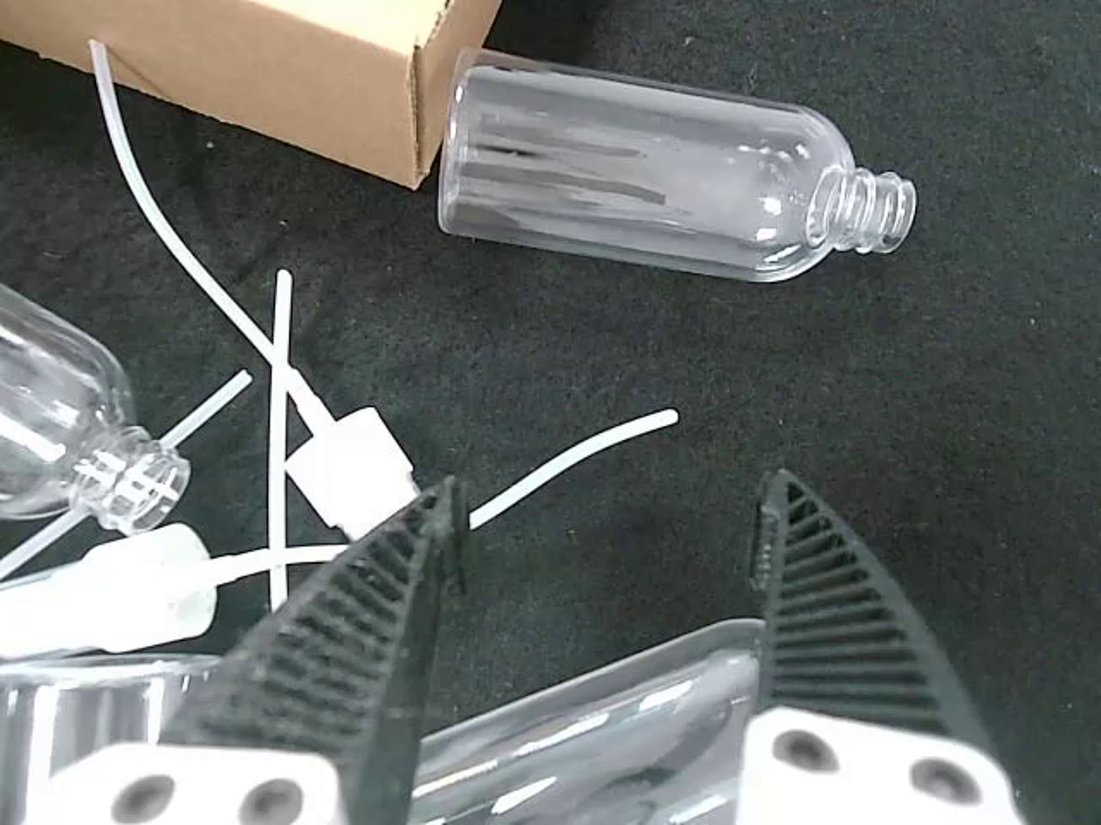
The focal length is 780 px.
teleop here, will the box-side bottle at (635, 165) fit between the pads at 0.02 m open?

nope

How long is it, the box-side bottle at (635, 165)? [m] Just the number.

0.112

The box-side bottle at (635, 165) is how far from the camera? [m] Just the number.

0.173

